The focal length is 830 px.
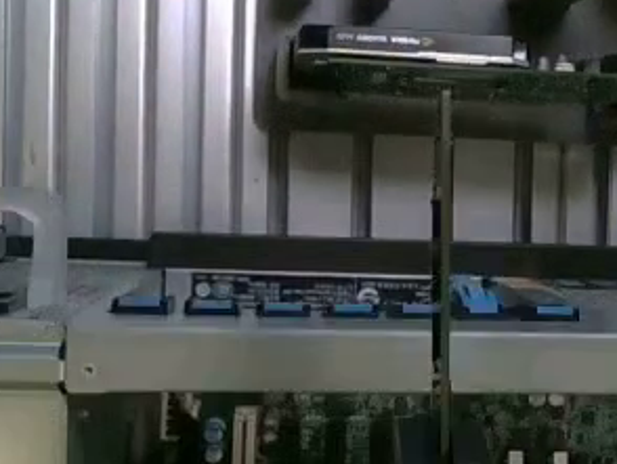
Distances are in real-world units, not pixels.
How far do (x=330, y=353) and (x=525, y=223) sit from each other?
0.208 metres

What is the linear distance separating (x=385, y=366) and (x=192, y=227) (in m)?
0.185

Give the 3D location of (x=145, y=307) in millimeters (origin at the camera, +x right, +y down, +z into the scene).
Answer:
(-46, 21, 239)

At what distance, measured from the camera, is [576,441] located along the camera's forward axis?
381mm

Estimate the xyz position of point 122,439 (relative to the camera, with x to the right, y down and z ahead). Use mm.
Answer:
(-68, 77, 314)

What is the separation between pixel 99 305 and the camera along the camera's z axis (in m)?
0.257

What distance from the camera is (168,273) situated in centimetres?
37.0

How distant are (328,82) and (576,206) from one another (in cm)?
14.6

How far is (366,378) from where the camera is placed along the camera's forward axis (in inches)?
8.73

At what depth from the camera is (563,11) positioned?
376mm

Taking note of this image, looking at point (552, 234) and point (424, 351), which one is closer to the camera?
point (424, 351)

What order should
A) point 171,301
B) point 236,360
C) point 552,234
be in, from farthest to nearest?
point 552,234
point 171,301
point 236,360

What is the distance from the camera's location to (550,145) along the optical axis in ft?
1.302

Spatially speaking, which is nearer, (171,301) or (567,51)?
(171,301)

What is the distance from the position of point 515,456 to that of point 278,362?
187 mm

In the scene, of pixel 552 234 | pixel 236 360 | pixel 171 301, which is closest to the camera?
pixel 236 360

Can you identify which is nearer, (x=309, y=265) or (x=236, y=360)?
(x=236, y=360)

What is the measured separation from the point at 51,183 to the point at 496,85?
20.2cm

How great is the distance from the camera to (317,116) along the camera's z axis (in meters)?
0.375

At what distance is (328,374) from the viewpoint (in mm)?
221

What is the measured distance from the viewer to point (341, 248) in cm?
37.5

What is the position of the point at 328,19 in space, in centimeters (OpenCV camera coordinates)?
(1.0, -9.7, 37.8)

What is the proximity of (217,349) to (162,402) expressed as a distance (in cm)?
14.7
